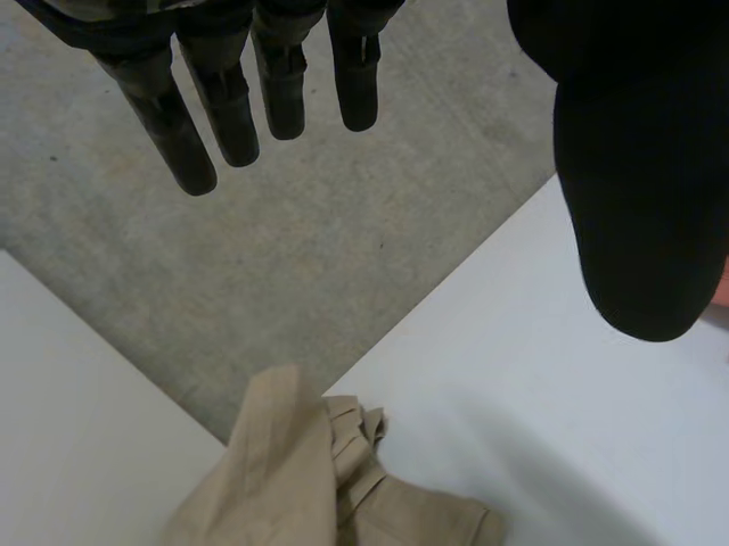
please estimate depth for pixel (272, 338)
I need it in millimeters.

Approximately 632 millimeters.

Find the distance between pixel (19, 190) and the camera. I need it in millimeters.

Looks like 554 millimeters.

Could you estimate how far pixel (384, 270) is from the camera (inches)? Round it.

It's about 25 inches away.

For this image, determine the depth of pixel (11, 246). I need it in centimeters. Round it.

About 56 centimeters.

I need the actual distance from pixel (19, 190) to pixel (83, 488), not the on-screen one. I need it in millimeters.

I'd say 387 millimeters.

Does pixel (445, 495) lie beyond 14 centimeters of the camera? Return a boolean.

true

